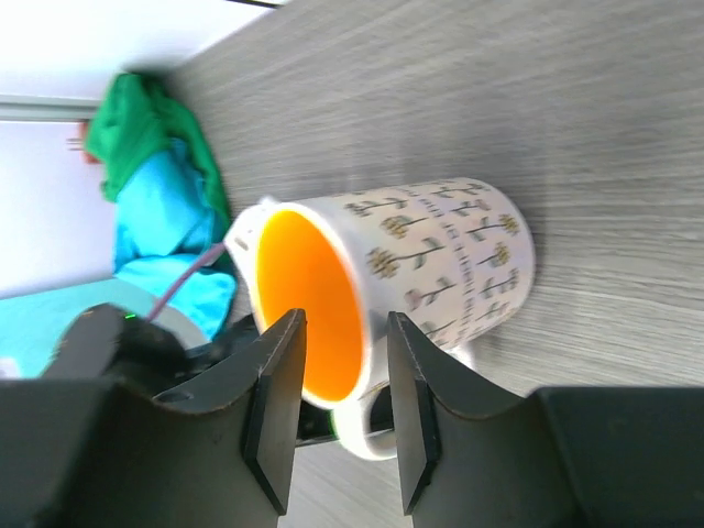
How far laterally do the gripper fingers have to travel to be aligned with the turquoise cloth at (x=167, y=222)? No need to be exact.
For the fingers to line up with the turquoise cloth at (x=167, y=222), the hand should shift 20 cm left.
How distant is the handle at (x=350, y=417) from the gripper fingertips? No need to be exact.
The handle at (x=350, y=417) is located 9 cm from the end effector's fingertips.
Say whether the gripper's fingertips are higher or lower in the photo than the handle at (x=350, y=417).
The gripper's fingertips are higher in the photo.
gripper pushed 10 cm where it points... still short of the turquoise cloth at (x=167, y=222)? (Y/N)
Y
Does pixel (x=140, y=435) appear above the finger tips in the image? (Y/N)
N.
